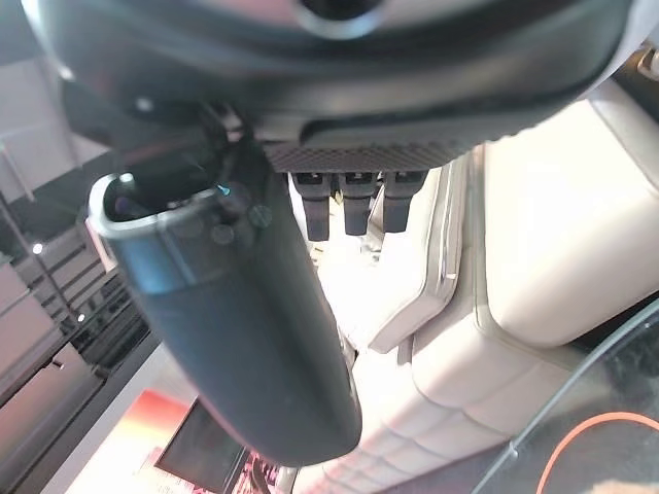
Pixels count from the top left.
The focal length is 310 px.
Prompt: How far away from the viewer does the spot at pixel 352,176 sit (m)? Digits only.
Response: 0.115

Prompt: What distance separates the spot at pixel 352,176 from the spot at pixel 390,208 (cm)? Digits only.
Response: 3.3

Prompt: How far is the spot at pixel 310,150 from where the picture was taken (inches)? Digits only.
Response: 2.7

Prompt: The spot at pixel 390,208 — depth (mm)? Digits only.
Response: 140

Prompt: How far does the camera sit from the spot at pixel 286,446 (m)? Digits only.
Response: 0.079

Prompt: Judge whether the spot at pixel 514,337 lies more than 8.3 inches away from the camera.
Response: Yes

